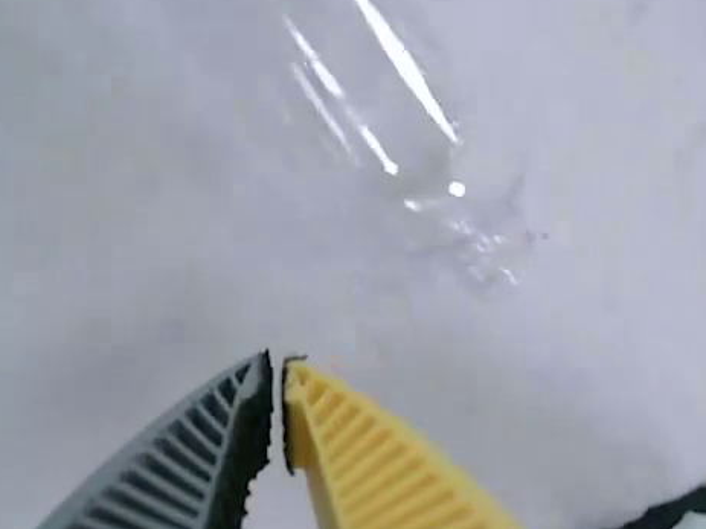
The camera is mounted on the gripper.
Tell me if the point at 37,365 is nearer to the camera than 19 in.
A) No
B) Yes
B) Yes
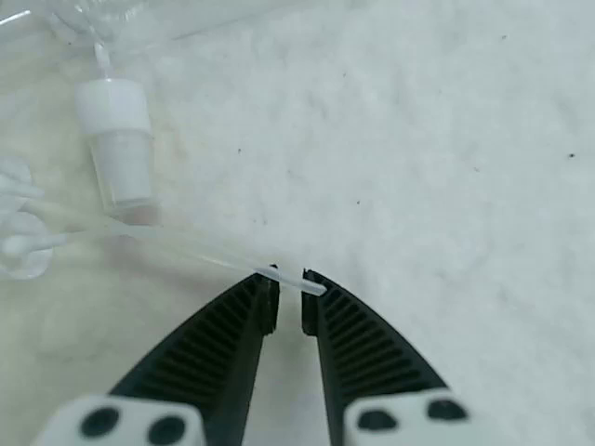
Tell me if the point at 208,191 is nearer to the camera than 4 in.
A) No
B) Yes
A) No
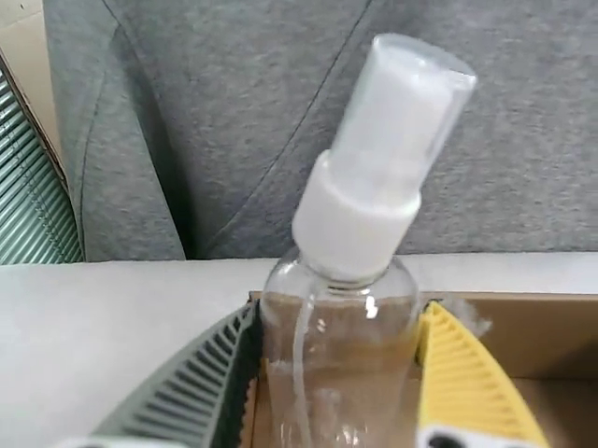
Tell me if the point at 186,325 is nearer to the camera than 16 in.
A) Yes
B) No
A) Yes
